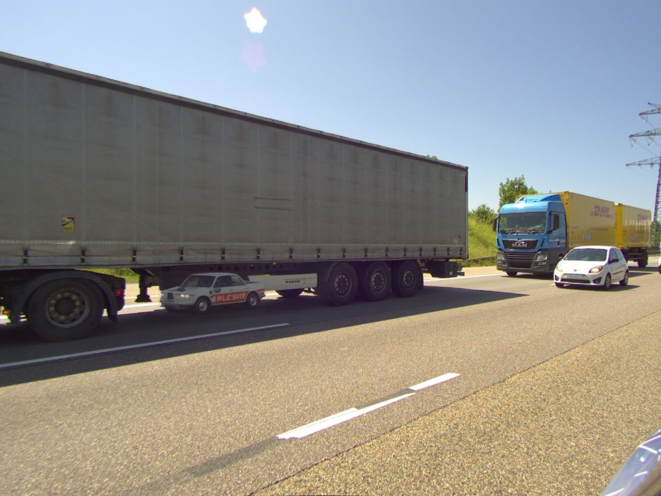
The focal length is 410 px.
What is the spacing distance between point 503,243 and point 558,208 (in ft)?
8.88

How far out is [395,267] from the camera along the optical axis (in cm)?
1151

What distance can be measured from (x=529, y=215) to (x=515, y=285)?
24.1 feet

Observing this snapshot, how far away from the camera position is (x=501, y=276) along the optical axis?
62.5 feet

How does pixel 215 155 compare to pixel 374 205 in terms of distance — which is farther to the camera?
pixel 374 205

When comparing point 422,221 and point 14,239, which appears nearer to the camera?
point 14,239

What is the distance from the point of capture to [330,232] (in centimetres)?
951

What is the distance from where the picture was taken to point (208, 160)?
7.52m

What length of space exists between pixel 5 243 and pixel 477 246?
115 ft

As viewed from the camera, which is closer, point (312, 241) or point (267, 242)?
point (267, 242)

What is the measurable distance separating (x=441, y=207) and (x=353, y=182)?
12.5ft

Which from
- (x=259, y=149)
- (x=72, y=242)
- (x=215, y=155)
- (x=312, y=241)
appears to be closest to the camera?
(x=72, y=242)

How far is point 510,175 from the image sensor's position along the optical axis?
127 feet

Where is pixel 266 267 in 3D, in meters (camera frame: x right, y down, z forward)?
(-1.41, 0.41, 9.00)

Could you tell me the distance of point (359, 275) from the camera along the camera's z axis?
10.7 metres

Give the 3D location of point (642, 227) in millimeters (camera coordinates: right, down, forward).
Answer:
(20922, -1352, 27879)

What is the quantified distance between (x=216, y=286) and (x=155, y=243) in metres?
1.42

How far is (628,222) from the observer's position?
25.6 metres

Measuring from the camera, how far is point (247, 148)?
8.06 m

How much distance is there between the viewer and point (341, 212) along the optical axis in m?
9.74

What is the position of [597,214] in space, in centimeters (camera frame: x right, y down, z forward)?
(1396, -170, 2174)

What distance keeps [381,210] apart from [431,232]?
2268 millimetres

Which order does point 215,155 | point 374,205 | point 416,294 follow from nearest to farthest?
point 215,155, point 374,205, point 416,294
